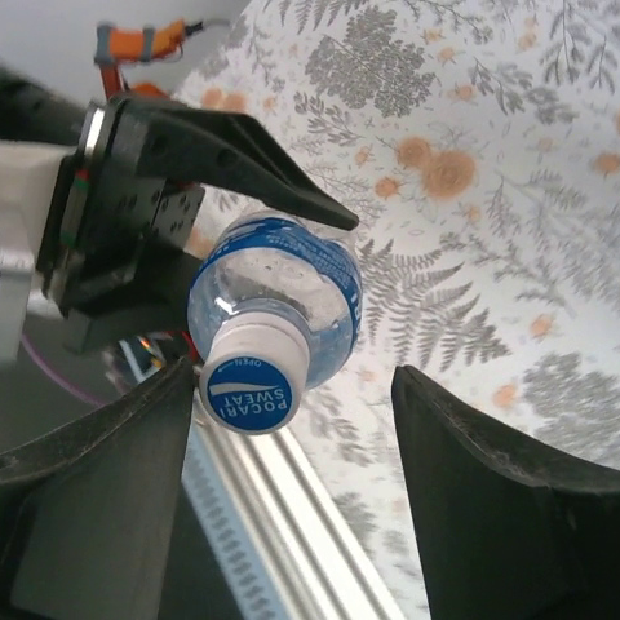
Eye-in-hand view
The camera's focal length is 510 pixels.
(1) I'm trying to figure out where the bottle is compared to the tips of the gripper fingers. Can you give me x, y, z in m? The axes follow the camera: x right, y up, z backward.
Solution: -0.006, 0.018, -0.010
